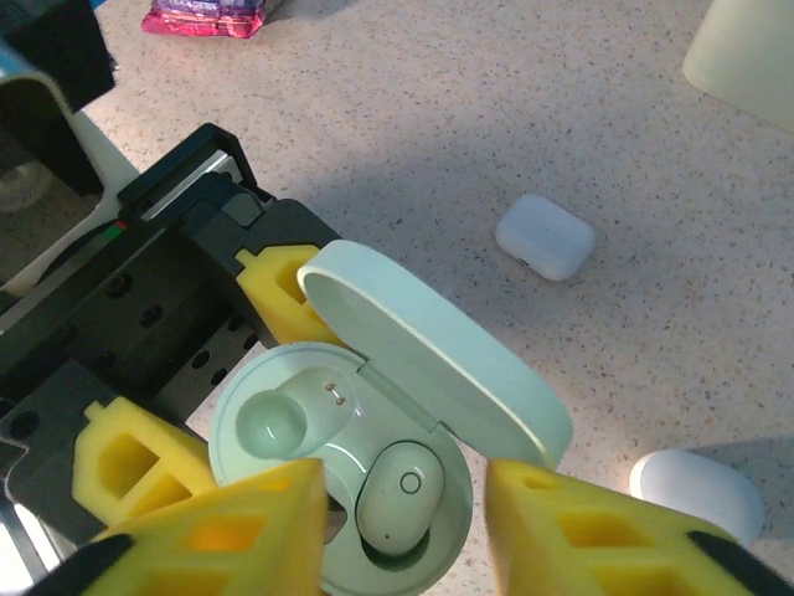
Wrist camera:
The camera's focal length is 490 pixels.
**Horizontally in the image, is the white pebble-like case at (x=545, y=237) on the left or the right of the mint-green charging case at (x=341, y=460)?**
right

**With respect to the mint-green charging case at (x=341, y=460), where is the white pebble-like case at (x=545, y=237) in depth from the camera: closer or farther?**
farther

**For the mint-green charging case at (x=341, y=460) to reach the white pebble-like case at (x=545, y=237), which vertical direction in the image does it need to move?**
up

